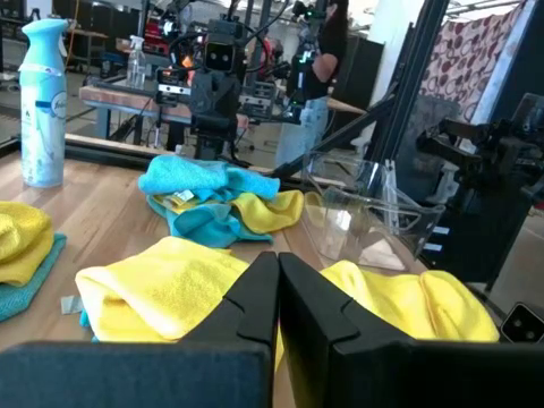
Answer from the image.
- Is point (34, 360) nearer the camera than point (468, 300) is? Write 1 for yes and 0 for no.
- 1
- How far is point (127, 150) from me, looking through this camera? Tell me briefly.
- Maybe 773 mm.
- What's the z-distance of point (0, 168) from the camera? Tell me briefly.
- I'd estimate 577 mm.
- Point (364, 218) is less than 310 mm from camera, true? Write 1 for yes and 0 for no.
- 0
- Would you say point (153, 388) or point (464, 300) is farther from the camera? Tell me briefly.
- My answer is point (464, 300).
